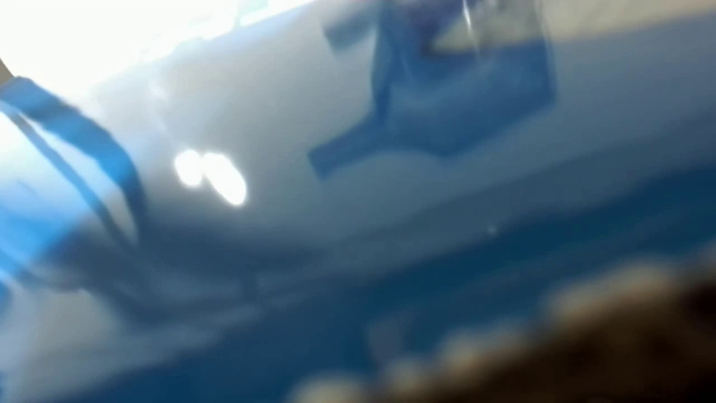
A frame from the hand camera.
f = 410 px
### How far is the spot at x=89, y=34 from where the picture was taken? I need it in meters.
Somewhere near 0.220 meters.

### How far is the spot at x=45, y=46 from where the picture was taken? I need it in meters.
Somewhere near 0.220 meters.

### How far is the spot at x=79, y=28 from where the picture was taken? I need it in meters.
Somewhere near 0.218 meters.

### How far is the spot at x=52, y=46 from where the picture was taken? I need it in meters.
Somewhere near 0.220 meters.

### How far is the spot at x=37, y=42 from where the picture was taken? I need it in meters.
Somewhere near 0.218 meters.

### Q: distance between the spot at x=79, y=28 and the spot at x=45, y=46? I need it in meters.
I'd say 0.022 meters.

